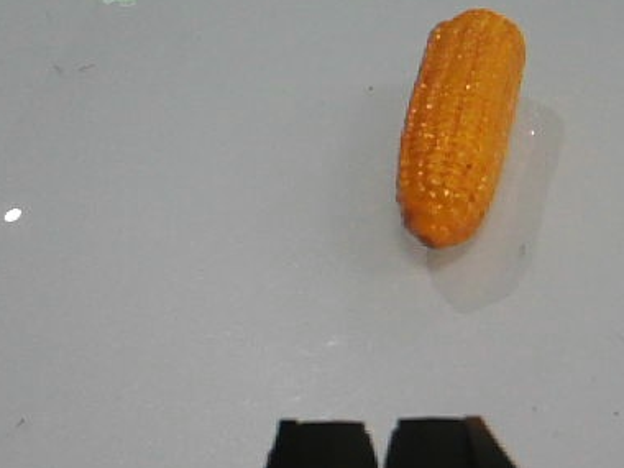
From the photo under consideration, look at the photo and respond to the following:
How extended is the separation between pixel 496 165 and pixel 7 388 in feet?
0.70

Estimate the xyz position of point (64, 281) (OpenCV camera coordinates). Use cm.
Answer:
(-10.9, 2.1, 36.7)

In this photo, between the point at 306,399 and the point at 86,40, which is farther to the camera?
the point at 86,40

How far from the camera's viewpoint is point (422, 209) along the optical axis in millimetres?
301

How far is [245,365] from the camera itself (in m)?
0.30

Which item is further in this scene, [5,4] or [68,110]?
[5,4]

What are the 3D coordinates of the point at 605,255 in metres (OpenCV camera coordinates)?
(0.110, 0.008, 0.299)

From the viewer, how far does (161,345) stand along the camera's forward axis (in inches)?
12.68

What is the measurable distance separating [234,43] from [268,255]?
0.20m

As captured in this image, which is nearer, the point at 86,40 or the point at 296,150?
the point at 296,150

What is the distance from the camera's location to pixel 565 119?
365 millimetres

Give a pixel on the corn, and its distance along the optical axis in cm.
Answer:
(463, 127), 31.6 cm

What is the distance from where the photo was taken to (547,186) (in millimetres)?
335

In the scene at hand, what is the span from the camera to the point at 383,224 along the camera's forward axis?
344 mm

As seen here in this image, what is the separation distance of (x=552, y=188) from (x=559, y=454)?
0.13m

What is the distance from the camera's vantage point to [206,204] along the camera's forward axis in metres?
0.38

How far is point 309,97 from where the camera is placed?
1.423 ft

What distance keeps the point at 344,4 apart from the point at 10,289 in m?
0.26
